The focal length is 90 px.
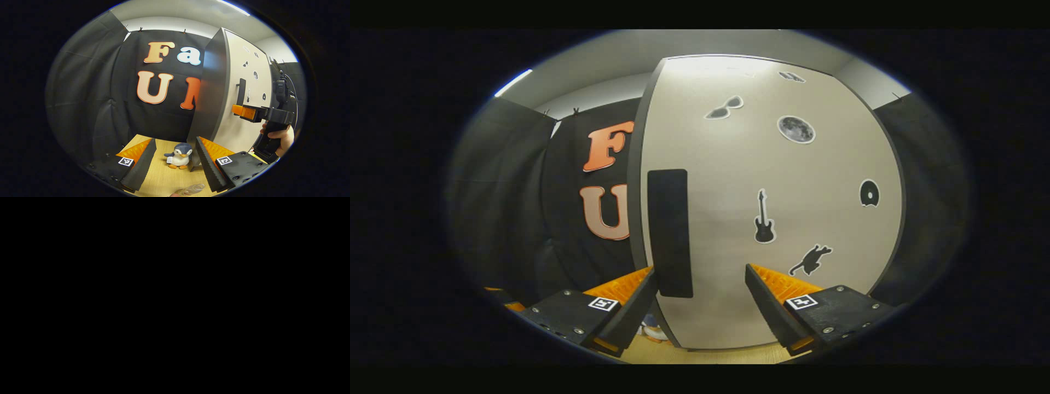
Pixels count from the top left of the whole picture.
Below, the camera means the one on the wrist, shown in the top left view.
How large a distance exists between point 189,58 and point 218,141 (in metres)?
0.801

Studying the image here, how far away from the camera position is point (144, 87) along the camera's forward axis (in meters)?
0.732

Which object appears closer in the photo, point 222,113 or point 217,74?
point 222,113

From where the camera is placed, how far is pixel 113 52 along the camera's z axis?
21.83 inches

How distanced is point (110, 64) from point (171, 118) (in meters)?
0.805

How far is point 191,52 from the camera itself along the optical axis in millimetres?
757

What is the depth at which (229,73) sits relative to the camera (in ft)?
0.892

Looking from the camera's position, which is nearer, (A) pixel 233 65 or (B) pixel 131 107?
(A) pixel 233 65

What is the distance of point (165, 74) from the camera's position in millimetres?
727

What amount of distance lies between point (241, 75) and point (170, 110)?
2.010 ft

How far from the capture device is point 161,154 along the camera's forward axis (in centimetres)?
53.4

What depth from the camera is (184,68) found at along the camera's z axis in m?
0.747

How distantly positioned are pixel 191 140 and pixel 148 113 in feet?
1.464

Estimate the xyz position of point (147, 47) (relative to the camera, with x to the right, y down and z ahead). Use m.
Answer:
(-0.297, -0.601, 0.713)

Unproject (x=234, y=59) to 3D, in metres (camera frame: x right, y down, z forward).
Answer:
(0.231, -0.186, 0.264)

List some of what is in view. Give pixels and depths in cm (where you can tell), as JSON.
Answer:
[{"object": "clear plastic bottle", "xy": [191, 189]}, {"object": "small plush penguin", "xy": [178, 158], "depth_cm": 39.3}, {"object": "tall beige cabinet door", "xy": [240, 123], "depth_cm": 28.3}, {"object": "light wooden table", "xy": [161, 178]}]

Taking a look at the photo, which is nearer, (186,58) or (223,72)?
(223,72)

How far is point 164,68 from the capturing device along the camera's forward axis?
0.734 metres
